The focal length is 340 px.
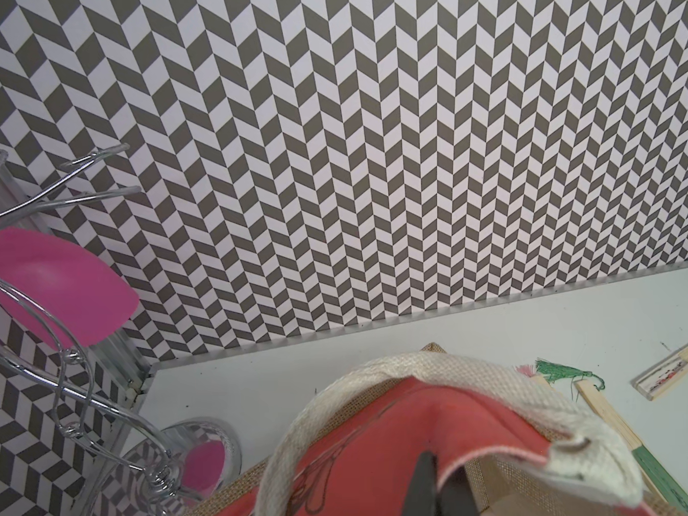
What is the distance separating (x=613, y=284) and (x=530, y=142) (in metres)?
0.346

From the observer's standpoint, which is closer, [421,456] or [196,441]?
[421,456]

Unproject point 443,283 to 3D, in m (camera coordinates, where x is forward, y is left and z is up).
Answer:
(0.583, -0.179, -0.044)

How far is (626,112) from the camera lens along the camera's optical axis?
1.417ft

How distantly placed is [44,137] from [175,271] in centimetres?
18.8

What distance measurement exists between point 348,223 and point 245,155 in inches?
6.11

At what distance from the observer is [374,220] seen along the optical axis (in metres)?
0.516

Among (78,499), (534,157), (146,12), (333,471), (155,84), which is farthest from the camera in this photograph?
(78,499)

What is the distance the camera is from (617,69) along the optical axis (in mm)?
405

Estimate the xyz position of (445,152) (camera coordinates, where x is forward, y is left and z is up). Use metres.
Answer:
(0.464, -0.146, 0.138)

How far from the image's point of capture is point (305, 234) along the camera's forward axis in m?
0.525

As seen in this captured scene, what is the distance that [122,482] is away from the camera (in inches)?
18.03

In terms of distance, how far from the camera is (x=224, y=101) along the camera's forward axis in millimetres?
429

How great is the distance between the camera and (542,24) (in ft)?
1.253

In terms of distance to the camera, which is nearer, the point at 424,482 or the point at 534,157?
the point at 424,482

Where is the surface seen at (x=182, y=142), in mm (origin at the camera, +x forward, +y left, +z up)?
(451, 179, 124)

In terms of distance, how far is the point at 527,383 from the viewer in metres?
0.084

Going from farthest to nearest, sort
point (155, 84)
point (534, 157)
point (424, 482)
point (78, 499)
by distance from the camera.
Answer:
point (78, 499)
point (534, 157)
point (155, 84)
point (424, 482)

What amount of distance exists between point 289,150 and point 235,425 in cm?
35.2

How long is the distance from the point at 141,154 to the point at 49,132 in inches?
3.00

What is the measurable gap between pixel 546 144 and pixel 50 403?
714mm

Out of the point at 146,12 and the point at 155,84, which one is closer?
the point at 146,12

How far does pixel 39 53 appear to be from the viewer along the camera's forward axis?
15.73 inches
